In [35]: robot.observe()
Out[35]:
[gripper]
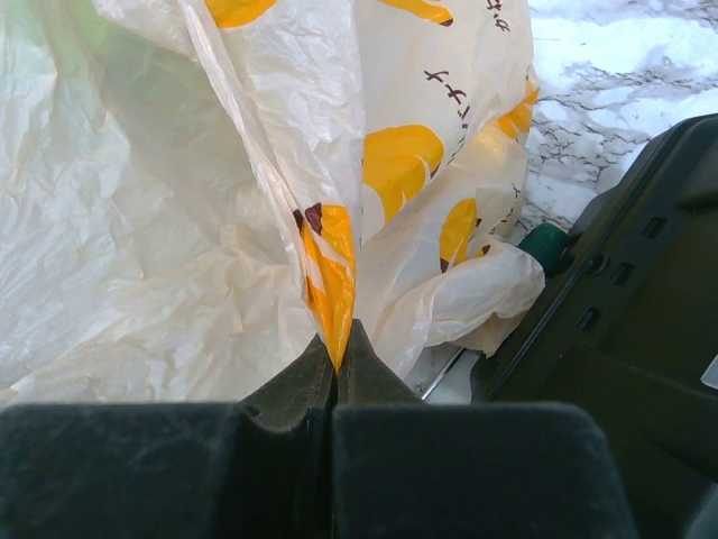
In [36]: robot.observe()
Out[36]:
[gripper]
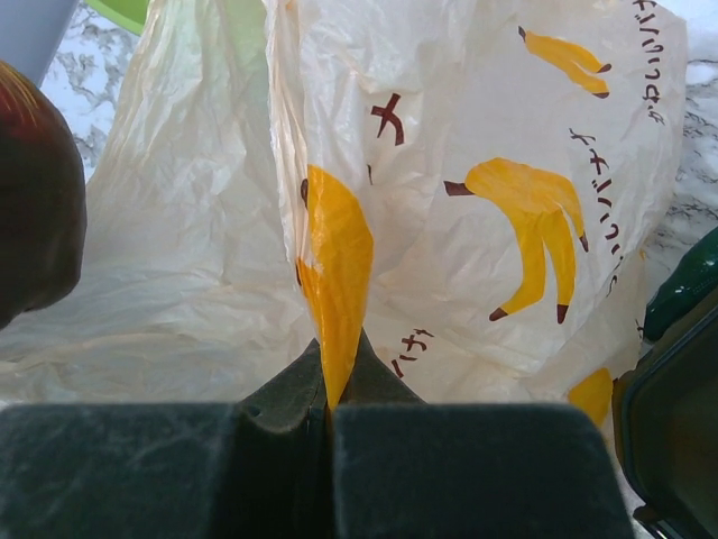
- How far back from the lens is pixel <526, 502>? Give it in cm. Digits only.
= 2.9
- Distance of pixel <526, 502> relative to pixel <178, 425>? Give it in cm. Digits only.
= 2.5
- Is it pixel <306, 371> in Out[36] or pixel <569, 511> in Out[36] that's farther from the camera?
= pixel <306, 371> in Out[36]
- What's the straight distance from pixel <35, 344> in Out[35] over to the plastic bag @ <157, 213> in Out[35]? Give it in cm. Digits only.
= 13.0
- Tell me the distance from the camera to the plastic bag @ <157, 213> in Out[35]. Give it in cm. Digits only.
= 31.5
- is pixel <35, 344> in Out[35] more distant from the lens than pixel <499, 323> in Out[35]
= Yep.
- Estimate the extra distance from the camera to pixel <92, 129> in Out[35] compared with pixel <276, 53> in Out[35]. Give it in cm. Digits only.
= 21.3
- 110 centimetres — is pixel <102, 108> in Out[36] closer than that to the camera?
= Yep.
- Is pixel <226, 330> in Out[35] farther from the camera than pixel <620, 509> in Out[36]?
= Yep.
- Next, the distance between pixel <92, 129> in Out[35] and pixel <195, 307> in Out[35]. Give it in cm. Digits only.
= 15.1
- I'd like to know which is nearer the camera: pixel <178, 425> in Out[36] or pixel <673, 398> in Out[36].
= pixel <178, 425> in Out[36]
